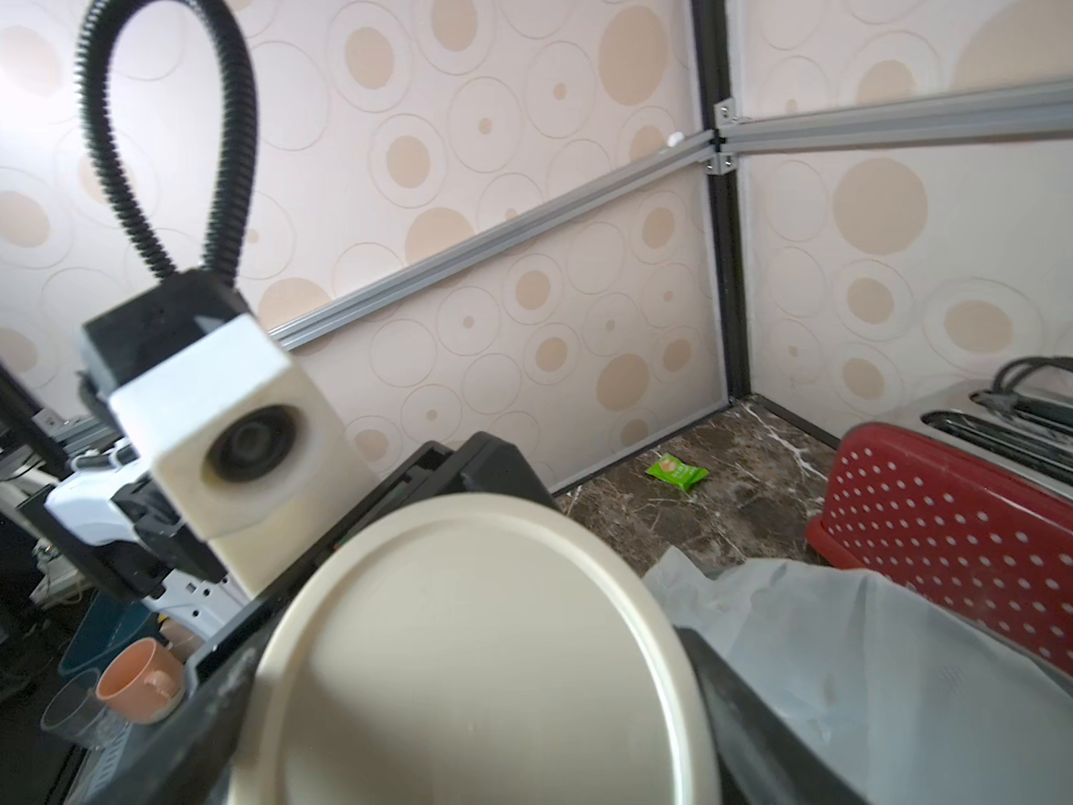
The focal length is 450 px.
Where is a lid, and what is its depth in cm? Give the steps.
Location: (473, 666)
Opposite edges: (267, 649), (682, 649)
Size in pixels = 682 - 267 = 415 px
Physical size ≈ 7.4 cm
Depth = focal length * physical size / size in pixels = 450 * 7.4 / 415 = 8.0 cm
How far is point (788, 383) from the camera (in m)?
0.77
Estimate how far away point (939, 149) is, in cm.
44.5
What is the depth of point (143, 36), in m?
0.48
